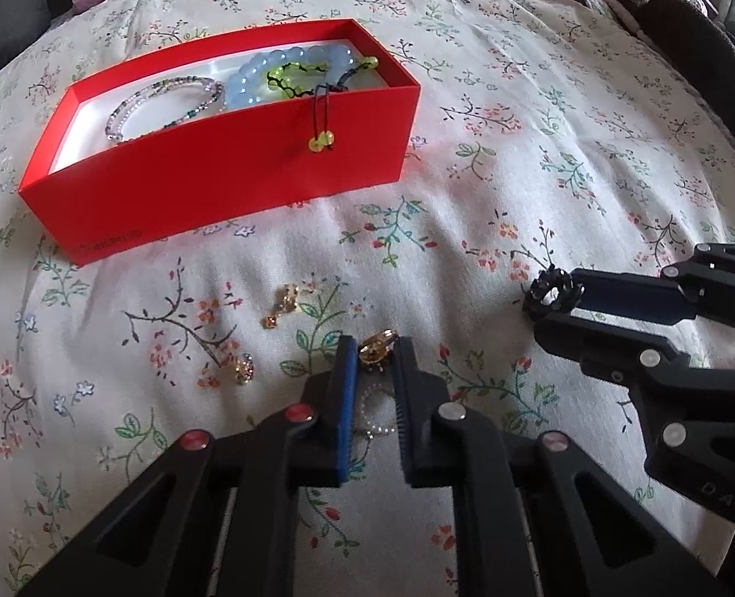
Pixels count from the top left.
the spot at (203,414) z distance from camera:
110 millimeters
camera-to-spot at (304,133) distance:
120 millimeters
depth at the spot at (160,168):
106 millimeters
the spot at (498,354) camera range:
127 millimeters
